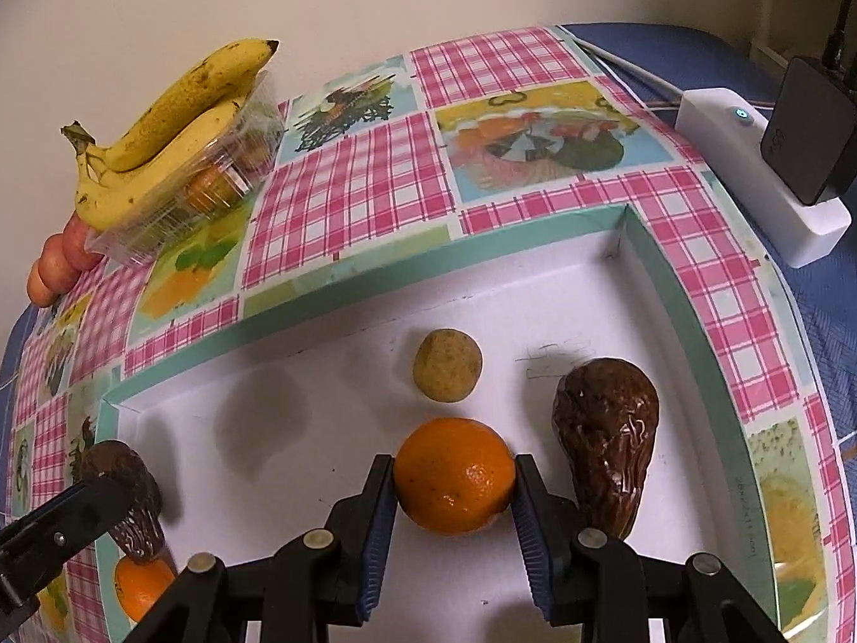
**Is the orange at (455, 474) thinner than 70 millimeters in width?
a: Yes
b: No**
a: Yes

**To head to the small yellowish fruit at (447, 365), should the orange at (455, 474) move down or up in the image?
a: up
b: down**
a: up

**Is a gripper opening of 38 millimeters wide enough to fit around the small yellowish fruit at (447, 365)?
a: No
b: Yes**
b: Yes

